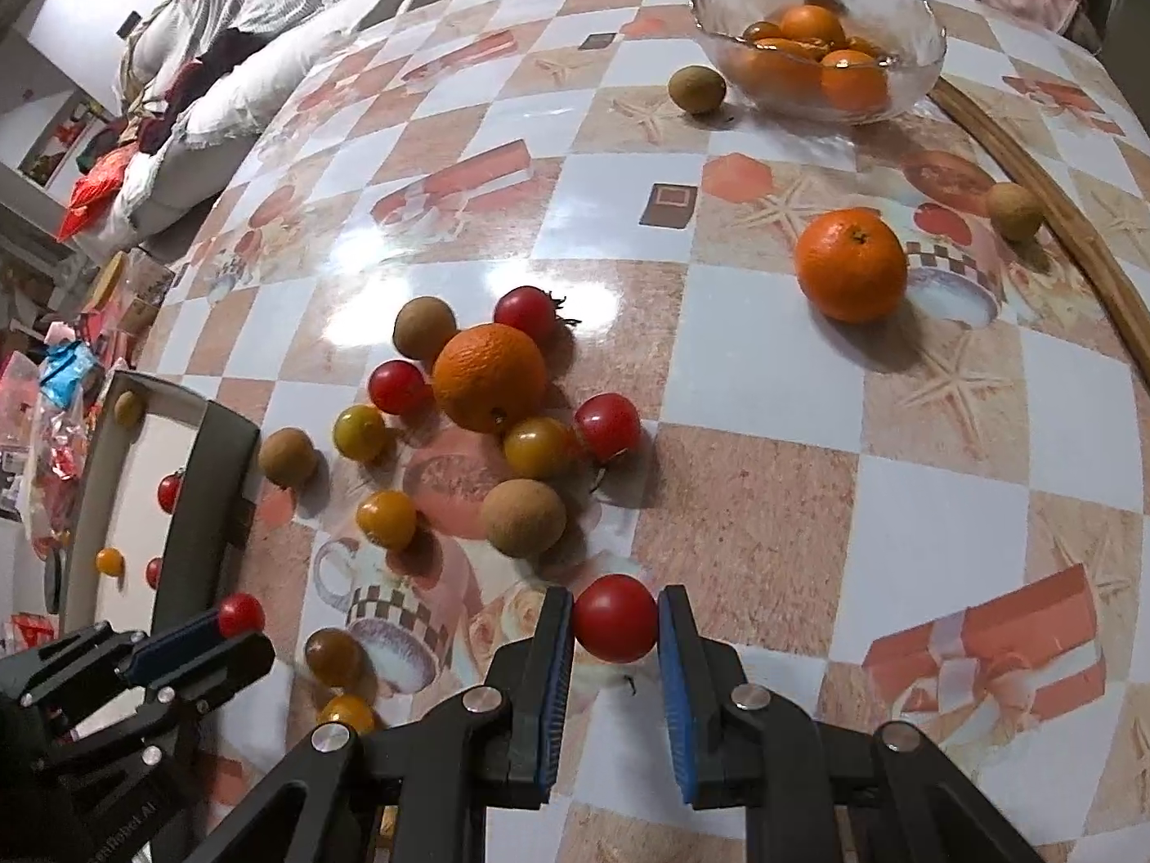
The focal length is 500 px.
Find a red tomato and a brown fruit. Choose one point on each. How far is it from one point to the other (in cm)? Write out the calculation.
Red tomato: at (613, 618), depth: about 10.8 cm
Brown fruit: at (522, 514), depth: about 14.3 cm
Offset in the image plane: about 3.3 cm
Depth offset = 14.3 - 10.8 = 3.5 cm
Straight-line distance = sqrt(offset in the image plane^2 + depth offset^2) = sqrt(3.3^2 + 3.5^2) = 4.8 cm
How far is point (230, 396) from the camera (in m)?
0.225
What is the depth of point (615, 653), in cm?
11.1
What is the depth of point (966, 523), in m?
0.130
